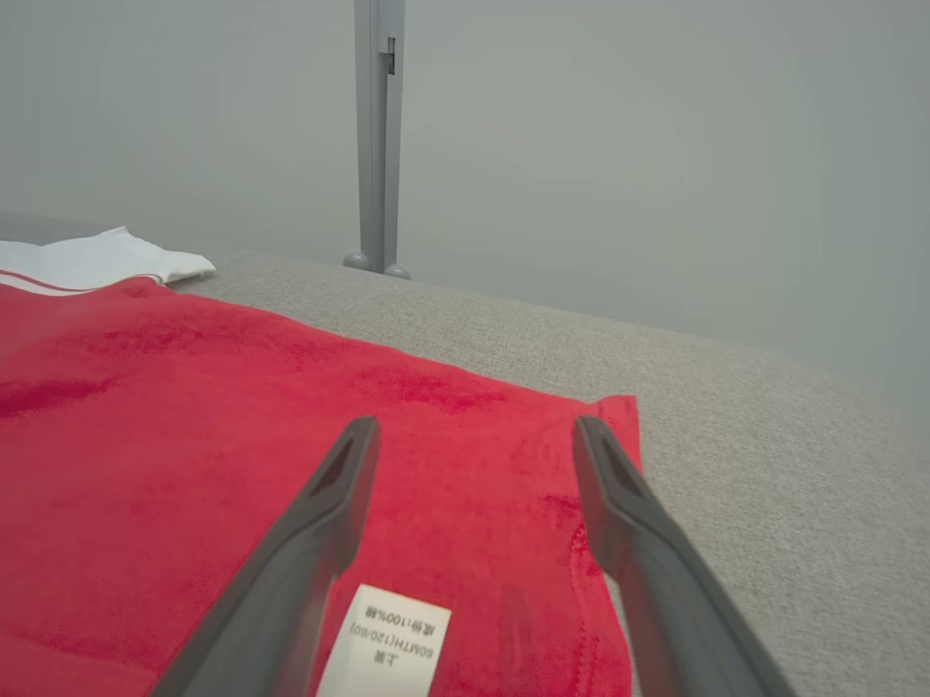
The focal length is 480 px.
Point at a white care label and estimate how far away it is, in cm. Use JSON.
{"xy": [386, 650], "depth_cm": 11.4}
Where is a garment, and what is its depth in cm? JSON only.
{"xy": [93, 432], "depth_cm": 17.9}
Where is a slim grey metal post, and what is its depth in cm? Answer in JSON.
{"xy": [373, 257], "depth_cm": 67.1}
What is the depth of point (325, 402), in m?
0.202
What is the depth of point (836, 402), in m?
0.296
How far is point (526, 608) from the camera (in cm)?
13.7
